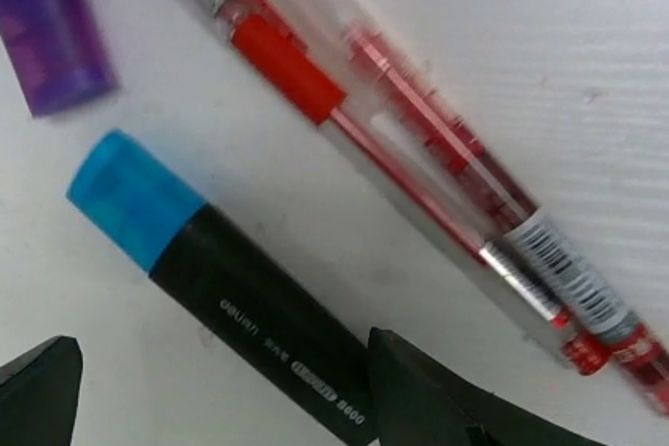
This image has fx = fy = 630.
Tell me how much farther the gripper must advance to line up with the blue-capped marker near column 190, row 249.
Answer: 2.7 cm forward.
